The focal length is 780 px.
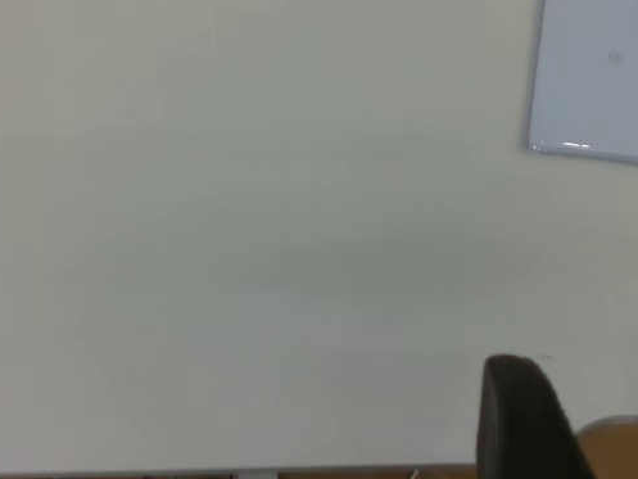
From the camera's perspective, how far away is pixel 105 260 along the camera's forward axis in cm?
51.9

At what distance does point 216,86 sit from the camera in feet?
1.863

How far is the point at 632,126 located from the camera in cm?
53.2

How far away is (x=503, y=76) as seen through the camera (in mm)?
555

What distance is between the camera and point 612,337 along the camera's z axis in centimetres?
47.8

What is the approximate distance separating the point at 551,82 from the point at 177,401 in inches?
13.04

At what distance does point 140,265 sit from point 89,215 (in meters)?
0.053

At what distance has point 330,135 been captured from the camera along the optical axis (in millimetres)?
547

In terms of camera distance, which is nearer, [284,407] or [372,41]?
[284,407]

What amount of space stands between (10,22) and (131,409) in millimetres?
318

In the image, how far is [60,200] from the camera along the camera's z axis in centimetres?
53.8

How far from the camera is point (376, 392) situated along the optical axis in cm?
47.5

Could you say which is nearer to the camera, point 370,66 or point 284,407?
point 284,407

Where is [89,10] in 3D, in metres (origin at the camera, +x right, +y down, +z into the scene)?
(-0.174, -0.174, 0.603)

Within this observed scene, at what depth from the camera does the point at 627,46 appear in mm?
556

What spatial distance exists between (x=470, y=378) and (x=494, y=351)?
0.90 inches

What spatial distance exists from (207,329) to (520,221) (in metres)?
0.213

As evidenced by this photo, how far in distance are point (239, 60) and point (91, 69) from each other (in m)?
0.108

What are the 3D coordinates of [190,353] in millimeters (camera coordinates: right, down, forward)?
(-80, 71, 491)

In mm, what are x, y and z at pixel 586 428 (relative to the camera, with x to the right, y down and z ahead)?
(155, 110, 460)
